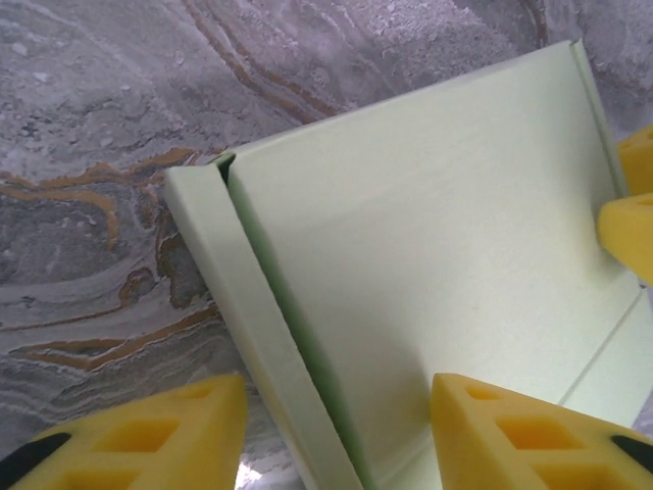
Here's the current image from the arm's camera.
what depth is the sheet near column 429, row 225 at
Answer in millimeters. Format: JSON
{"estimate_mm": 95}
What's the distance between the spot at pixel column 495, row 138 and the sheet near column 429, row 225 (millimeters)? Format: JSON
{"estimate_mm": 37}
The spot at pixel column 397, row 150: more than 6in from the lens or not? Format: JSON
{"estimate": false}
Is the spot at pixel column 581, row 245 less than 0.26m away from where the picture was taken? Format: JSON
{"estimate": true}
